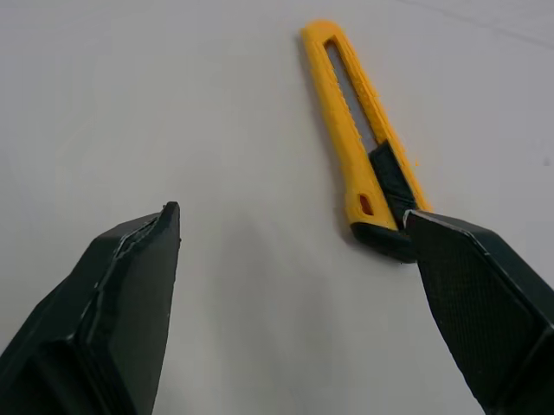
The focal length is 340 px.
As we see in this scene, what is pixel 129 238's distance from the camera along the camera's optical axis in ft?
0.23

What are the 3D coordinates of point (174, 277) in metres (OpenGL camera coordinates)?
(-0.028, -0.019, -0.093)

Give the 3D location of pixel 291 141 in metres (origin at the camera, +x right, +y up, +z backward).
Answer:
(0.007, 0.029, -0.154)

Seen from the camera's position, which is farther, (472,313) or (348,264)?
(348,264)

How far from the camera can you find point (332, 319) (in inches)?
4.69

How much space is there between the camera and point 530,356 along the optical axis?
5.6 cm

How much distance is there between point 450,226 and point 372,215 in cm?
6.1

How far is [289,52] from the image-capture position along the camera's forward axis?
178 mm

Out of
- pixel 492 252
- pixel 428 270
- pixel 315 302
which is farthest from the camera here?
pixel 315 302

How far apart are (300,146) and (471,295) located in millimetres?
100

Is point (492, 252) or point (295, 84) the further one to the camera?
point (295, 84)

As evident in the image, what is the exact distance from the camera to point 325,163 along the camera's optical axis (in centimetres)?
15.0

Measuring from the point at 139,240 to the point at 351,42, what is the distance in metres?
0.17

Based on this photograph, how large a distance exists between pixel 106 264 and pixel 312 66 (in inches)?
5.84

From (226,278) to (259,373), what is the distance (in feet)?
0.11

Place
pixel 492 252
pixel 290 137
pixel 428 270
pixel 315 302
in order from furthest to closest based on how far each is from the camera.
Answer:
pixel 290 137
pixel 315 302
pixel 428 270
pixel 492 252

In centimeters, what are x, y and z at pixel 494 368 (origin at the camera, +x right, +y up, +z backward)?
(4.1, -3.0, -6.3)

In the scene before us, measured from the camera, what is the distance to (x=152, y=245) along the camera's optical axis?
0.241 feet

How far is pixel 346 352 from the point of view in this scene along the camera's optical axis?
112 millimetres

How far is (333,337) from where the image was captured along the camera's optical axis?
0.12 metres

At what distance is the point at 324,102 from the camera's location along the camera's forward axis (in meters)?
0.16

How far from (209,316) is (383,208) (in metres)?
0.08

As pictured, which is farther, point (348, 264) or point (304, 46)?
point (304, 46)
